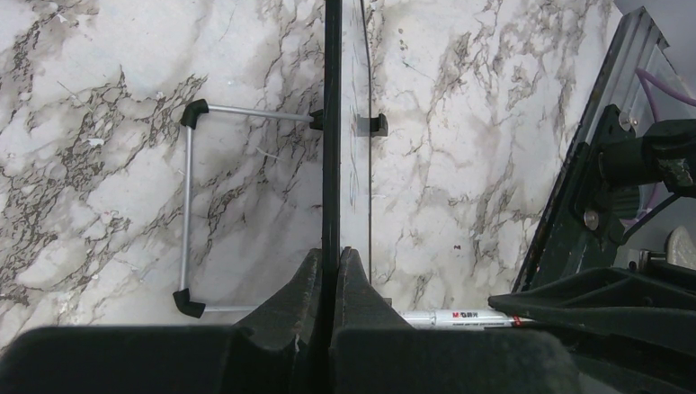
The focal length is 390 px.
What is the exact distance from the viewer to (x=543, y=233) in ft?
1.530

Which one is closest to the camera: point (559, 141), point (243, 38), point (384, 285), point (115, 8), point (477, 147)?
point (115, 8)

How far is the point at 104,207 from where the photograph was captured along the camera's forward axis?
263mm

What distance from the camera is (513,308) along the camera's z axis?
0.219 meters

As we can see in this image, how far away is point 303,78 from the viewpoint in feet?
1.127

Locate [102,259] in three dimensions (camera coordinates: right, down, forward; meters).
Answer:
(-0.163, 0.042, 0.258)

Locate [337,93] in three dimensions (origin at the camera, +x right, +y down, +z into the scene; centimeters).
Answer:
(-0.3, -3.4, 13.0)

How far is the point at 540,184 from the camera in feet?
1.559

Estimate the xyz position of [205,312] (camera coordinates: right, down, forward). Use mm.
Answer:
(-104, 84, 282)

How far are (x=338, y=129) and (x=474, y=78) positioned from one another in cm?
36.4

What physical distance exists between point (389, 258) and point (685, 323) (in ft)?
0.734

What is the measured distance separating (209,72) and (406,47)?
0.202m

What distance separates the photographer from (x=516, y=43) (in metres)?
0.487

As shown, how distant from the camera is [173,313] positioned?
0.272m

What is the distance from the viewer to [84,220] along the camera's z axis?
0.256 m

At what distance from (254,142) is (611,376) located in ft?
0.909

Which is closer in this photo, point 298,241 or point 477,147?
point 298,241

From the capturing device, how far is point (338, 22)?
13.5cm

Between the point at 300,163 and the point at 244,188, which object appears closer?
the point at 244,188

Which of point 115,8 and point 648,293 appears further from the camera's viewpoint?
point 115,8

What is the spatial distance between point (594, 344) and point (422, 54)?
31.8 centimetres

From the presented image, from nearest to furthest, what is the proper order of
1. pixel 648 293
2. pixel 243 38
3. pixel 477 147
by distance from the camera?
pixel 648 293
pixel 243 38
pixel 477 147

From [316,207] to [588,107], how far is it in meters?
0.447
